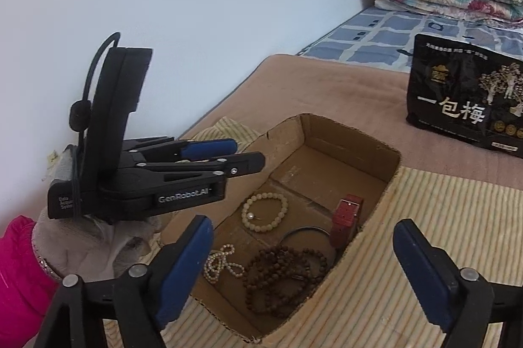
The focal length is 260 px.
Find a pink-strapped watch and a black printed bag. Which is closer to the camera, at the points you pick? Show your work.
Pink-strapped watch: at (345, 221), depth ≈ 24.1 cm
Black printed bag: at (477, 98), depth ≈ 31.9 cm
Compare the depths: 24.1 < 31.9
Answer: pink-strapped watch
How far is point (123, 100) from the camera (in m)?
0.125
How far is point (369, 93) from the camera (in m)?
0.496
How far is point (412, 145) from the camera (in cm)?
37.5
